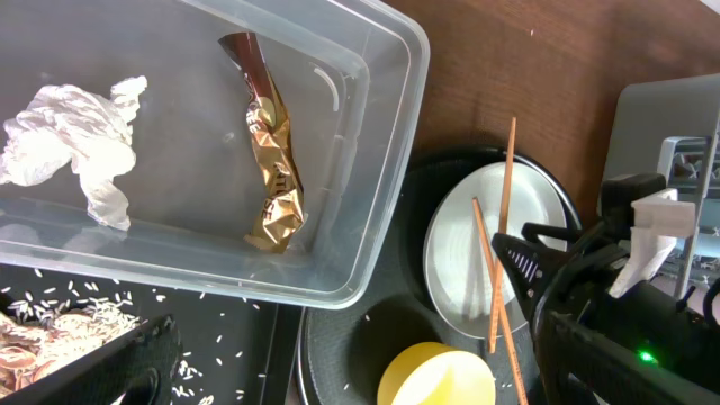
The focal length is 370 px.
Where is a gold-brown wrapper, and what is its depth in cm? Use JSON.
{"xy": [281, 219], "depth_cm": 27.7}
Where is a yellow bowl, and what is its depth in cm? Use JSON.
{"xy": [461, 372], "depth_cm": 36.9}
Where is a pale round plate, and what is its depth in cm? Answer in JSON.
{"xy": [461, 290], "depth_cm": 38.6}
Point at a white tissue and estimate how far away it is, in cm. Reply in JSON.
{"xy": [71, 127], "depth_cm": 21.0}
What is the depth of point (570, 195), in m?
0.443
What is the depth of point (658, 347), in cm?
23.2
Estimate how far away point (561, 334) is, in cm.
8.4
